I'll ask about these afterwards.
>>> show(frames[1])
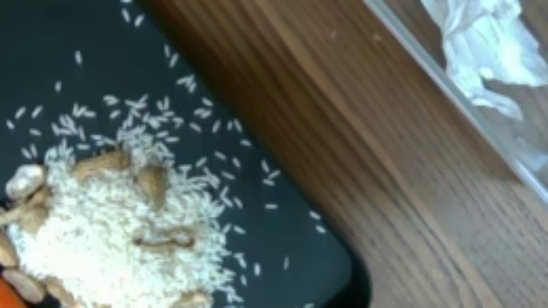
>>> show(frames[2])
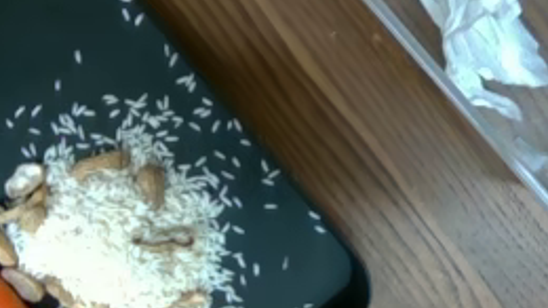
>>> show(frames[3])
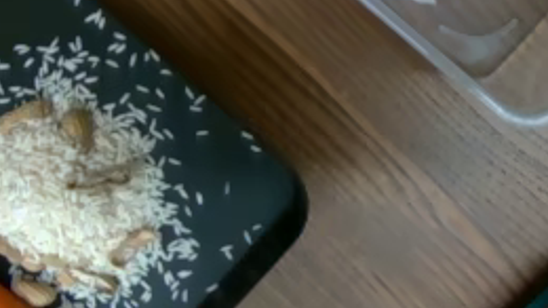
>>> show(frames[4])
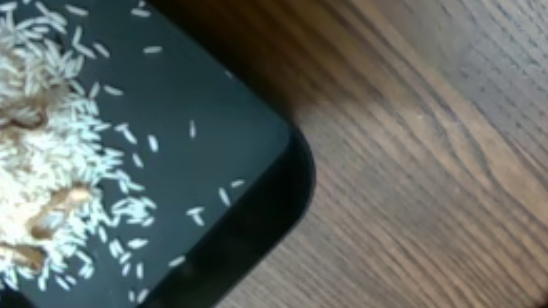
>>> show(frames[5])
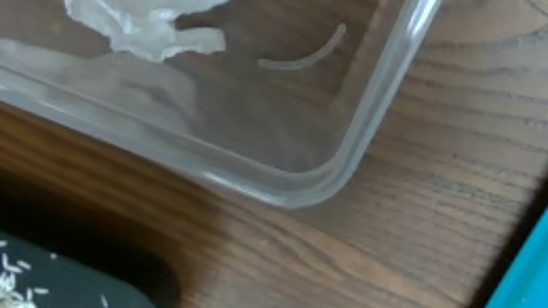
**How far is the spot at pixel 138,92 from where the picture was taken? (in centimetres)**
29.6

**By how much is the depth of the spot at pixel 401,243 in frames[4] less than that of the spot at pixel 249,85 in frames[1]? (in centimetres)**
8.8

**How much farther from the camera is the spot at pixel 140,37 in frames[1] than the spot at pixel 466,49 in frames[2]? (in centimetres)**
5.6

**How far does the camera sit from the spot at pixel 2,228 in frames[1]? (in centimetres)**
36.0

